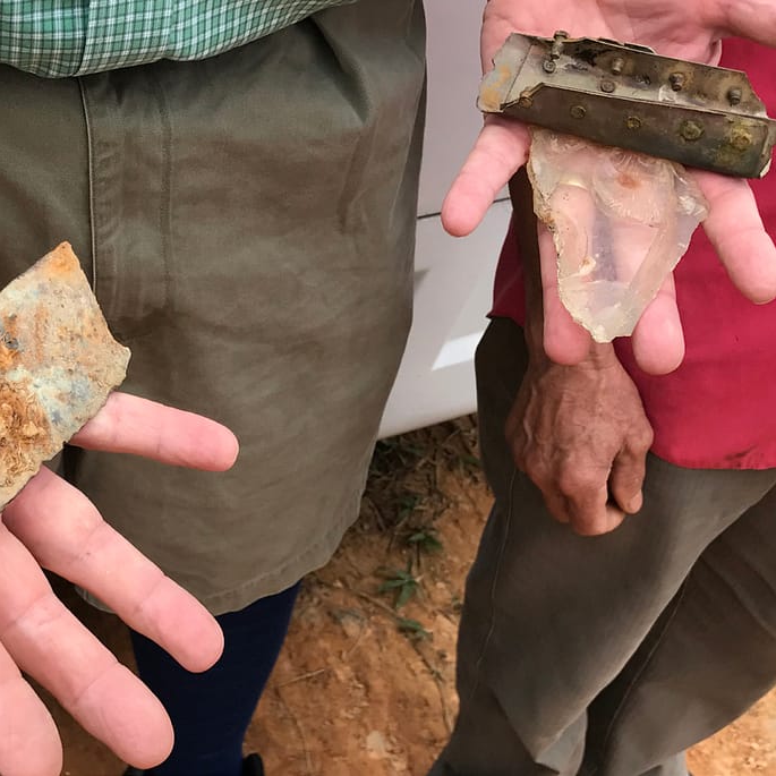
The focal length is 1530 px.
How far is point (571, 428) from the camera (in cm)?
73.3
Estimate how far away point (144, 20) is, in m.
0.582
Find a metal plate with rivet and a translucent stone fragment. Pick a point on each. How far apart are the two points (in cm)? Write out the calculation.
Metal plate with rivet: pixel (634, 101), depth ~ 64.1 cm
Translucent stone fragment: pixel (611, 226), depth ~ 63.6 cm
Difference in the image plane ~ 5.4 cm
Depth difference = 64.1 - 63.6 = 0.5 cm
Distance = sqrt(difference in the image plane**2 + depth difference**2) = sqrt(5.4**2 + 0.5**2) = 5.4 cm
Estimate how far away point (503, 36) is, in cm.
67.2
